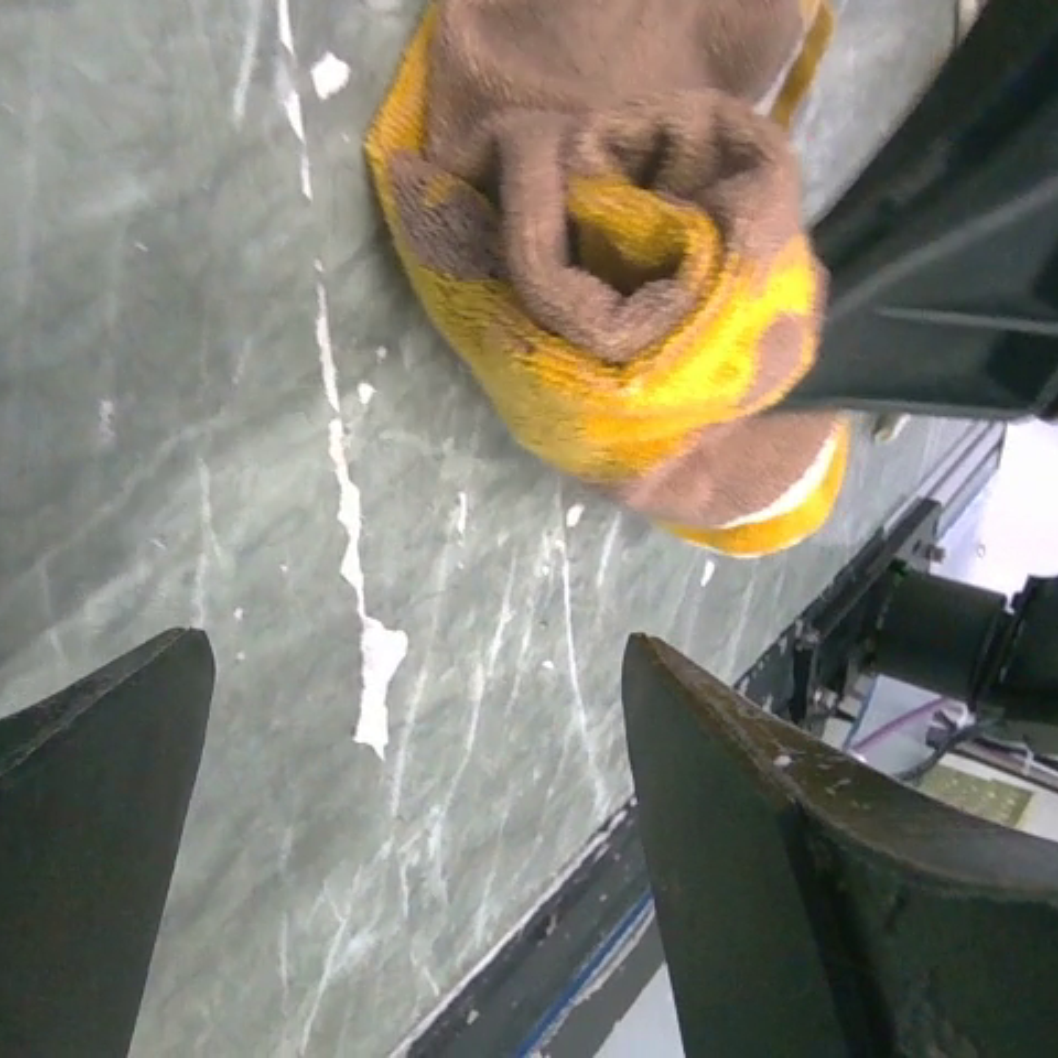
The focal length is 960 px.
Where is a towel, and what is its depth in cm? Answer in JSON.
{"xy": [580, 155], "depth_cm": 16.6}
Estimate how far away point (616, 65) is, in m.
0.205
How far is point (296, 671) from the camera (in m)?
0.205
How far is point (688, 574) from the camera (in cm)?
34.8
